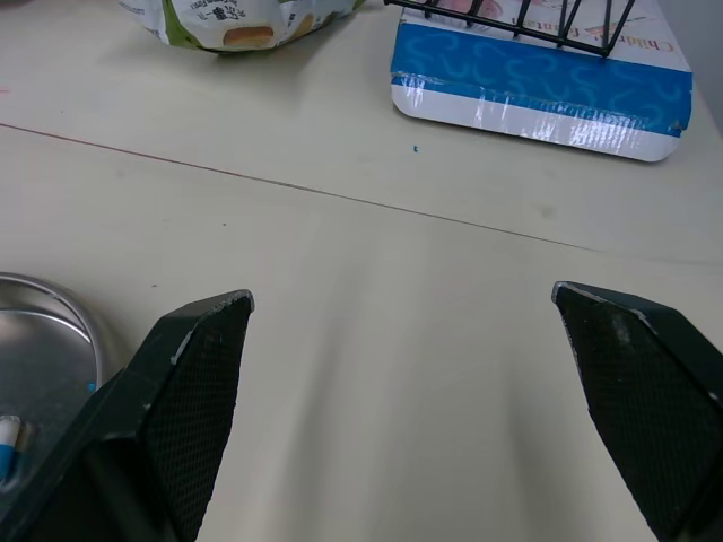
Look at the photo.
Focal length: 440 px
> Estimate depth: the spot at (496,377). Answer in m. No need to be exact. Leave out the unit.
0.19
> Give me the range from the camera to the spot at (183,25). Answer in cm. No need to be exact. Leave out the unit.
27
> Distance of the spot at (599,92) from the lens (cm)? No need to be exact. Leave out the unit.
28
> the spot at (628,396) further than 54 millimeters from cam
Yep
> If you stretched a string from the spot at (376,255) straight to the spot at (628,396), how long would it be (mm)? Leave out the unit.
155
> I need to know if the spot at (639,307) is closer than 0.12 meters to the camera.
Yep
